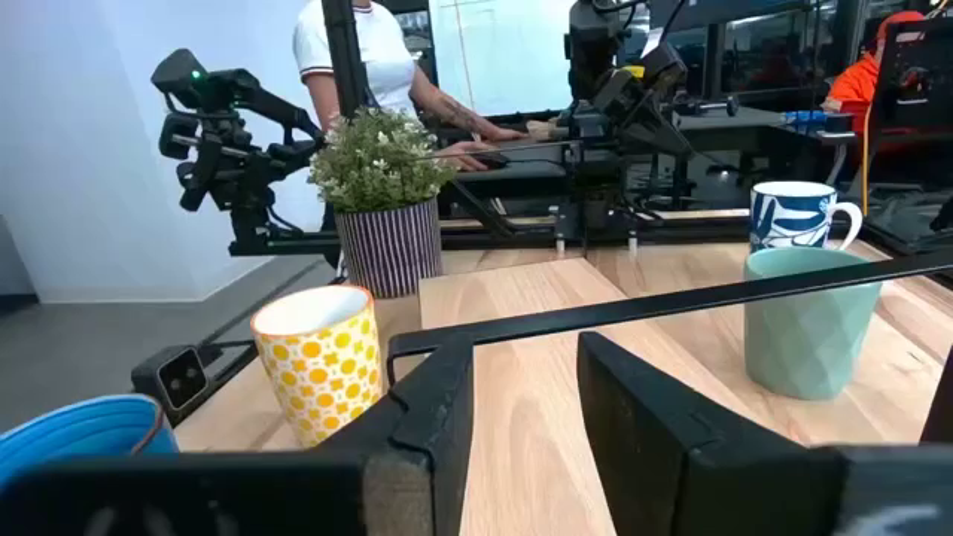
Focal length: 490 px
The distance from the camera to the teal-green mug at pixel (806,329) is 34.5 centimeters.
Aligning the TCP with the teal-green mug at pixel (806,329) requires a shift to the right.
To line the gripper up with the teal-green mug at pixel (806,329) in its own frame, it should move 21.9 centimeters to the right and 10.6 centimeters down.
